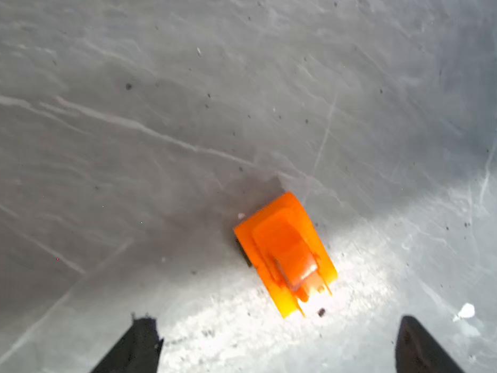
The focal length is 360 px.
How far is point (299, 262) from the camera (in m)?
0.141
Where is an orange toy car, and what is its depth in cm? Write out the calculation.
Location: (277, 237)
Edges: (258, 274), (319, 238)
Apparent size = √((319 − 258)² + (274 − 238)²) = 71 px
Real size ≈ 2.9 cm
Depth = focal length × real size ÷ apparent size = 360 × 2.9 ÷ 71 = 14.7 cm
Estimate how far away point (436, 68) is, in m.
0.185
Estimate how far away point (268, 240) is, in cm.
14.3
